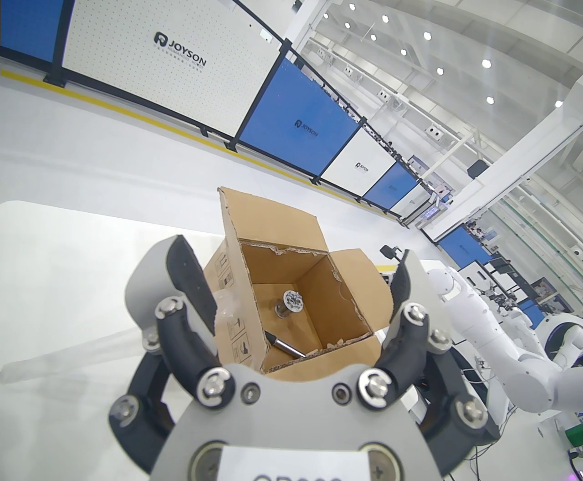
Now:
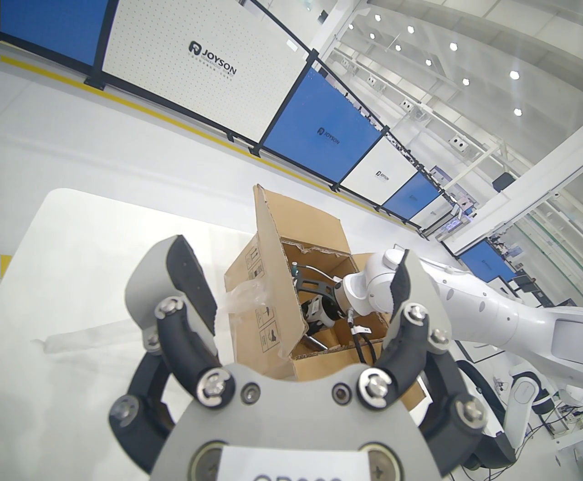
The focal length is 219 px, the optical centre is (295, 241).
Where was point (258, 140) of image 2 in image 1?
[233, 134]
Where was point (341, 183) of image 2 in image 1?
[322, 176]
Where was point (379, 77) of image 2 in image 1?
[356, 67]
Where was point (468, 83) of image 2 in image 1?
[442, 72]
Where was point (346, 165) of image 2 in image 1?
[325, 157]
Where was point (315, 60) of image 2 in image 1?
[289, 50]
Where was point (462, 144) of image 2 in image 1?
[437, 133]
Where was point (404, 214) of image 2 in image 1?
[384, 204]
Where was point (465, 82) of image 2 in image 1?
[439, 71]
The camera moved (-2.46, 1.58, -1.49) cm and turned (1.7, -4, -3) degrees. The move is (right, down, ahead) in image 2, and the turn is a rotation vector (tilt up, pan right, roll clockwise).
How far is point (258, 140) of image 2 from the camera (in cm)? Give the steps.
In image 1: (233, 134)
Lens distortion: small
With the camera's turn undone = (233, 134) rotated by (-1.7, 4, 3) degrees = (255, 141)
Disparity in x = 255 - 258 = -3 px, too small to triangulate
Depth ~ 240.9 cm
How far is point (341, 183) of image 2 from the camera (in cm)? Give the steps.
In image 1: (322, 176)
Lens distortion: small
With the camera's turn undone = (322, 176) rotated by (-1.7, 4, 3) degrees = (341, 184)
Disparity in y = 184 - 183 = 1 px, too small to triangulate
Depth ~ 333.9 cm
